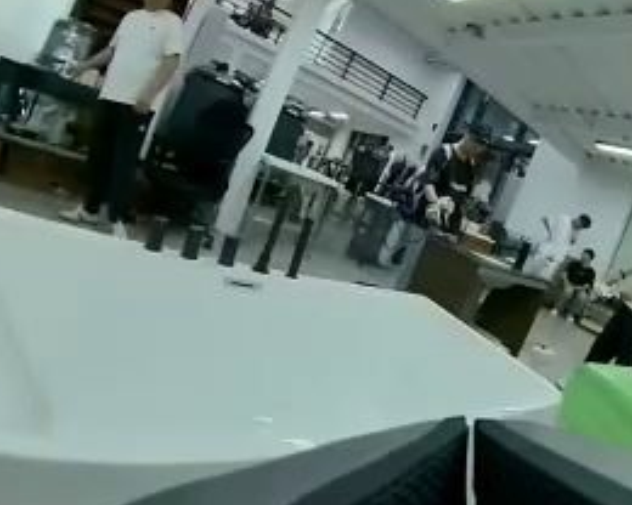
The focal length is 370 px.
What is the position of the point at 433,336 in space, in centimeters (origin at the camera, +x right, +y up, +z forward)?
(34.8, -26.4, 107.9)

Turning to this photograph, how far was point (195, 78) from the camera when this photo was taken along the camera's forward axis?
338.0cm

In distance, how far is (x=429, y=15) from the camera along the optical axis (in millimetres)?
3672

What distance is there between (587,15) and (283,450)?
3542 mm

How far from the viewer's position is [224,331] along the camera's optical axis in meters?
0.79

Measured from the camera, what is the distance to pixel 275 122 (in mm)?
3857

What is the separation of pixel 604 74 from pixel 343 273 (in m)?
3.50

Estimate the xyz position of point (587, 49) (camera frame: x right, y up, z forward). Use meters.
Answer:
(2.440, 2.043, 2.579)

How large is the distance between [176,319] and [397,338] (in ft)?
1.82

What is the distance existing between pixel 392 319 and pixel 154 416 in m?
0.79

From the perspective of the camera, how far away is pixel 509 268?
6.214 feet

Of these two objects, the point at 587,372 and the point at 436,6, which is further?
the point at 436,6

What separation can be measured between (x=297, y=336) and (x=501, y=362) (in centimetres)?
61.8

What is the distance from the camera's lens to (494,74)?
4116 millimetres

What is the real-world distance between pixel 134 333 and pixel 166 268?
0.33m

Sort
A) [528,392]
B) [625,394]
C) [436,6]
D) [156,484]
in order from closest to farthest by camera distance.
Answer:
[625,394]
[156,484]
[528,392]
[436,6]

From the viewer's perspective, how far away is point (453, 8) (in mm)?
3263

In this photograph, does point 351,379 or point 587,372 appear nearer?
point 587,372

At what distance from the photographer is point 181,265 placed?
1.03 metres

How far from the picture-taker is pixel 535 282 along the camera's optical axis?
1.99 metres

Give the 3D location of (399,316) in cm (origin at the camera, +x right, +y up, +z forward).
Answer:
(26.4, -21.4, 118.2)

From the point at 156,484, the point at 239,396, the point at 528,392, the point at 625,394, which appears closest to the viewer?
the point at 625,394
